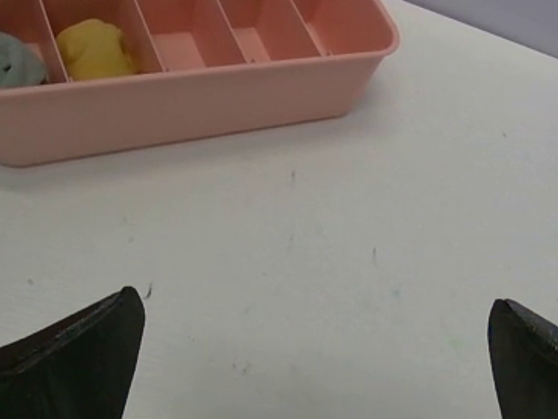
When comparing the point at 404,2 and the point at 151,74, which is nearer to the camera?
the point at 151,74

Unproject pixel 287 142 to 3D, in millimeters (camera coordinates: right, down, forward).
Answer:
(8, -53, 488)

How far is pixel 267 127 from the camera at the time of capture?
48.7 cm

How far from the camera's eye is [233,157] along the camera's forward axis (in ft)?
1.533

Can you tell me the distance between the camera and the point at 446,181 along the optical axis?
19.99 inches

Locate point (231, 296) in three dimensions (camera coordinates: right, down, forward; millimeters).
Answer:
(-31, 58, 406)

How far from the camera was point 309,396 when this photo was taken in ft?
1.249

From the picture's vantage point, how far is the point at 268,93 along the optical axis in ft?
1.458

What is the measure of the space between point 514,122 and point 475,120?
45 millimetres

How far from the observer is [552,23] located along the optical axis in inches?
24.90

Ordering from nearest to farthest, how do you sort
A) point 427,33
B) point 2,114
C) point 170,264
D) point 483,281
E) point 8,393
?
point 8,393 → point 2,114 → point 170,264 → point 483,281 → point 427,33

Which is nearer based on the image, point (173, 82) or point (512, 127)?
point (173, 82)

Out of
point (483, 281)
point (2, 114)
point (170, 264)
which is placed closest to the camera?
point (2, 114)

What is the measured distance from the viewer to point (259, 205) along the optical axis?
450mm

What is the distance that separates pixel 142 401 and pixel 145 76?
0.646 feet

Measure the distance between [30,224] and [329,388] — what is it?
0.719ft

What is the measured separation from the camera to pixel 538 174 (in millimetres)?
541

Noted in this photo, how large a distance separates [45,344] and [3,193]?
331 mm

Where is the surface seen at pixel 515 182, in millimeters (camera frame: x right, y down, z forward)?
(214, -25, 529)

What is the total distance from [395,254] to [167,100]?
0.198 metres

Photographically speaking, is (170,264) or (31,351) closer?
(31,351)

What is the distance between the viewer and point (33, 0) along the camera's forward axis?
0.445 metres

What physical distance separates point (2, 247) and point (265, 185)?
0.595 ft
